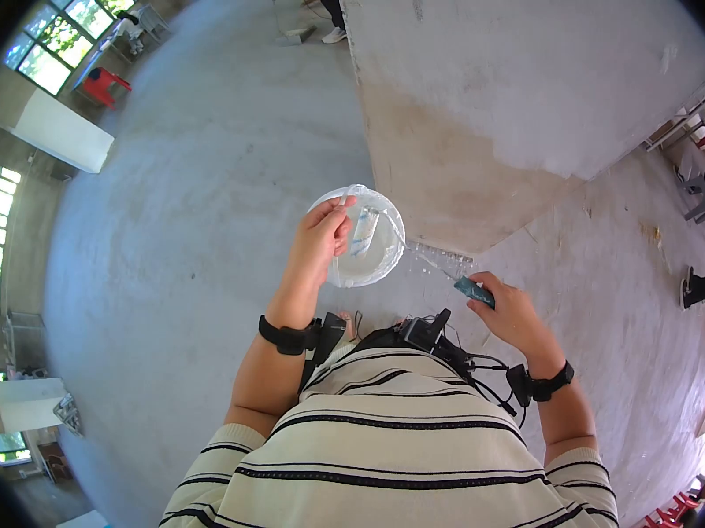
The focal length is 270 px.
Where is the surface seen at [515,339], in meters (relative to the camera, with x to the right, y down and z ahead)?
(0.219, 0.102, 0.310)

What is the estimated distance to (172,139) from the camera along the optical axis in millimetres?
1714

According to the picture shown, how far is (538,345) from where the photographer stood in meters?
0.29

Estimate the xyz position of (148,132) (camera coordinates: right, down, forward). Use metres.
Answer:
(-1.814, -1.174, 1.684)

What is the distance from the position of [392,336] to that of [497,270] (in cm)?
115.2

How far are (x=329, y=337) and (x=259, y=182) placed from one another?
1.55 m

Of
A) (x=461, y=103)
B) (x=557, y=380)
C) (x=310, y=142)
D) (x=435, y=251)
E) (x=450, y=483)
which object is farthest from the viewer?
(x=310, y=142)

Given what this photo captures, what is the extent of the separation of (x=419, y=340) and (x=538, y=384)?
20.6 centimetres

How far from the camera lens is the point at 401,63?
324mm

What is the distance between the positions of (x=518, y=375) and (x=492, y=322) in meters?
0.11

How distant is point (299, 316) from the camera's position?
320 millimetres

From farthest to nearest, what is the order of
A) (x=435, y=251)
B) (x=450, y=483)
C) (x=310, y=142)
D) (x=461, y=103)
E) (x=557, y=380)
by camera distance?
(x=310, y=142), (x=435, y=251), (x=461, y=103), (x=557, y=380), (x=450, y=483)

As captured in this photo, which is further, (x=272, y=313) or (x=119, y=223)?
(x=119, y=223)

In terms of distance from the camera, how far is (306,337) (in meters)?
0.33

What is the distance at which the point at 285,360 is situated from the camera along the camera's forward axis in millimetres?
316

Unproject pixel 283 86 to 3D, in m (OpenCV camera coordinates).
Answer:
(-0.500, -1.268, 1.587)

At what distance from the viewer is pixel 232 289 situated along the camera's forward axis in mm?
1550

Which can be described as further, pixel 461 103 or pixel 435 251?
pixel 435 251

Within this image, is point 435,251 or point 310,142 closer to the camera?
point 435,251

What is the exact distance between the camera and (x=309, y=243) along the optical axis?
0.31 meters

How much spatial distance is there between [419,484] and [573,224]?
1793 mm

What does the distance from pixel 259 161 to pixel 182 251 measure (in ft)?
2.68

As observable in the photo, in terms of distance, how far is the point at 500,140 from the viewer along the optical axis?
422 millimetres
